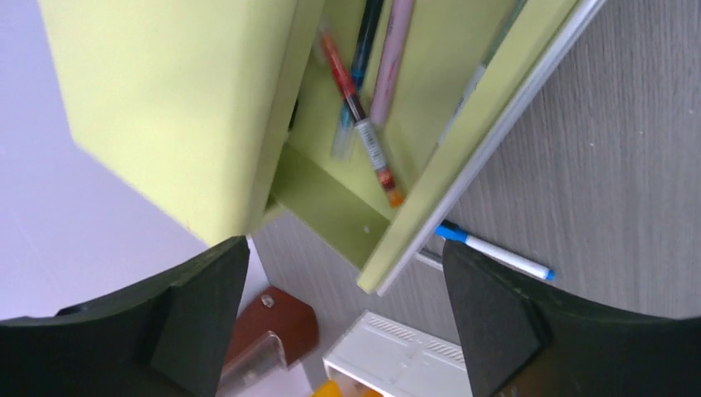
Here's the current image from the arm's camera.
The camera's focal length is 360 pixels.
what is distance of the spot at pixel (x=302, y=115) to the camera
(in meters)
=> From where the picture was taken, the spot at pixel (x=302, y=115) is about 0.266 m away.
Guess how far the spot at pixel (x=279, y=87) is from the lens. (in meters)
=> In this image, the depth of the spot at pixel (x=279, y=87) is roughly 0.156 m.
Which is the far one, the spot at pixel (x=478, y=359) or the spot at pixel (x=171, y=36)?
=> Comparing how far the spot at pixel (x=478, y=359) and the spot at pixel (x=171, y=36) are from the camera, the farther is the spot at pixel (x=171, y=36).
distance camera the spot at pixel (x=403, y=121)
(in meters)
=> The photo places the spot at pixel (x=403, y=121) at a depth of 0.217 m.
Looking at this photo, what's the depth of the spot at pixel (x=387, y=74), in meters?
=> The camera is separated from the spot at pixel (x=387, y=74) by 0.206 m.
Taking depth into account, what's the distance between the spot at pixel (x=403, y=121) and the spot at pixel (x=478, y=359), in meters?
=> The distance from the spot at pixel (x=403, y=121) to the spot at pixel (x=478, y=359) is 0.145 m.
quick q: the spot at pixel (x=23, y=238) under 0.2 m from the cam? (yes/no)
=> No.
